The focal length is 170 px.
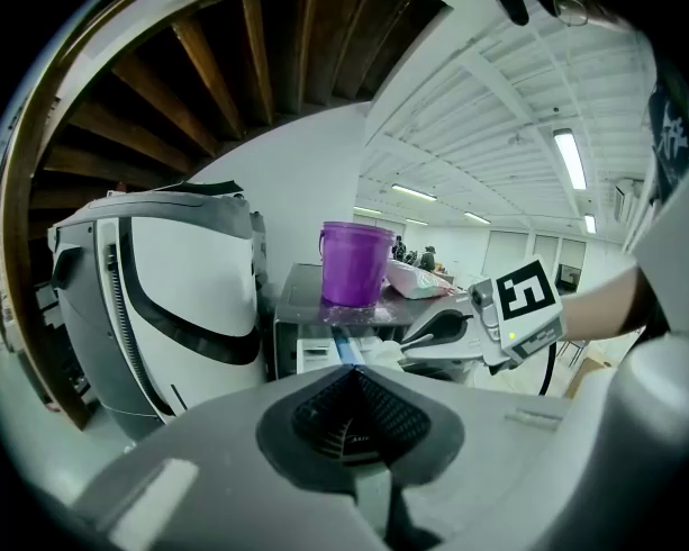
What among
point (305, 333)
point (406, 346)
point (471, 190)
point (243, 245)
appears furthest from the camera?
point (471, 190)

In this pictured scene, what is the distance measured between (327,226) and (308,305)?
0.163m

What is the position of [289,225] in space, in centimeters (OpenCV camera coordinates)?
(-53.0, -48.2, 156.7)

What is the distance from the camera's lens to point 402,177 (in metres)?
3.250

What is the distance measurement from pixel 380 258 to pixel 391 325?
0.445 ft

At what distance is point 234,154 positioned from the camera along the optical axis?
1.175 m

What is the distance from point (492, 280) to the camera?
0.148m

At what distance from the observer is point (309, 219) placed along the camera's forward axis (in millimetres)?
1623

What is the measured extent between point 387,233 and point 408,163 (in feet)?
10.593

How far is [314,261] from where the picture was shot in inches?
70.01

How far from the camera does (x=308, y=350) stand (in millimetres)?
291

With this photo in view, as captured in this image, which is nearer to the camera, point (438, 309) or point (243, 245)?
point (438, 309)

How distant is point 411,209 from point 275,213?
483.8 cm

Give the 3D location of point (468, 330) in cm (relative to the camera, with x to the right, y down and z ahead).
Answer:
(14.3, 6.3, 16.4)

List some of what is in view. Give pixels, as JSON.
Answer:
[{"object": "white-and-grey appliance", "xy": [171, 296]}]

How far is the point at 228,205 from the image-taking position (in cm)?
39.6

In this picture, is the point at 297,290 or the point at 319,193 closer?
the point at 297,290

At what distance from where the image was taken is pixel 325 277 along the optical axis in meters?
0.366
